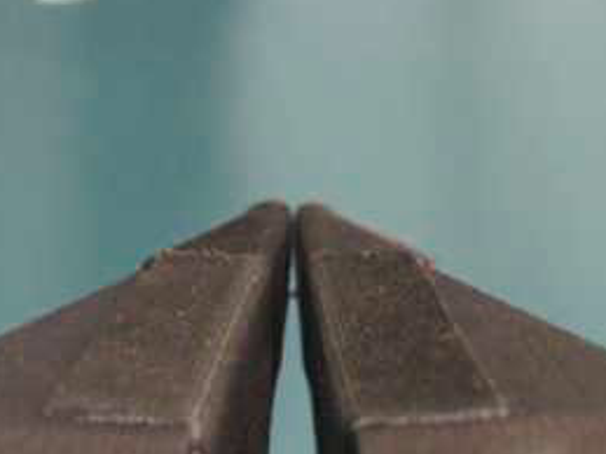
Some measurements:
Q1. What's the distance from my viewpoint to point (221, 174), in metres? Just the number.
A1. 0.292

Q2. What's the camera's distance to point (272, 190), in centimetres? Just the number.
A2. 29.1

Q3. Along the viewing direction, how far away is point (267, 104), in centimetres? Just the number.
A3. 29.7

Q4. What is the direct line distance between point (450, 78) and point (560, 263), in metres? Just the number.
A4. 0.044

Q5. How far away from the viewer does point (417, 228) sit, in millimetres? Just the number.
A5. 293

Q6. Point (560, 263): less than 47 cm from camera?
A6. yes

